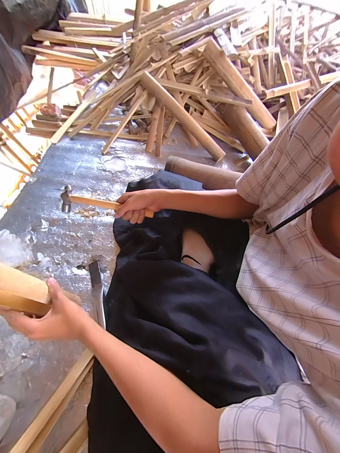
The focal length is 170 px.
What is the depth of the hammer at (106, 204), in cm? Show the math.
Opposite edges: (63, 190), (152, 218)
Real size across the line of sight ≈ 26.3 cm
Apparent size = √((152 - 63)² + (218 - 190)²) = 93 px
Distance = focal length · real size / apparent size = 170 · 26.3 / 93 = 48.1 cm
